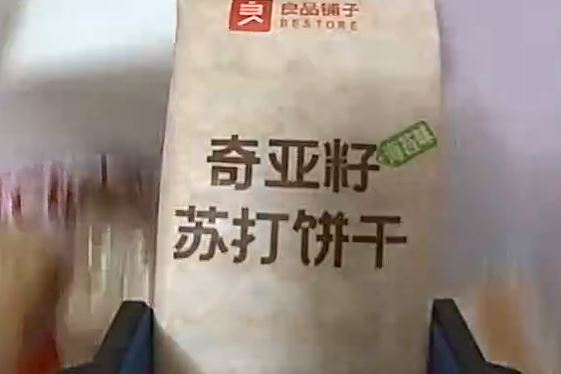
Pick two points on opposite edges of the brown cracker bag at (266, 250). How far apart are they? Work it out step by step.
Actual span ≈ 5.3 cm
Opposite edges: (156, 247), (437, 257)
Span in pixels = sqrt((437 - 156)^2 + (257 - 247)^2) = 281 px
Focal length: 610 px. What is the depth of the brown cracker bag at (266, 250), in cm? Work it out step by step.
Distance = focal length * actual span / span in pixels = 610 * 5.3 / 281 = 11.5 cm
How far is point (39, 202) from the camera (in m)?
0.356
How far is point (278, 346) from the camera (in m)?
0.108
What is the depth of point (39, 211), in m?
0.352
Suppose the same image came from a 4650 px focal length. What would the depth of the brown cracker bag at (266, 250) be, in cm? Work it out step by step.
Distance = focal length * actual span / span in pixels = 4650 * 5.3 / 281 = 87.7 cm
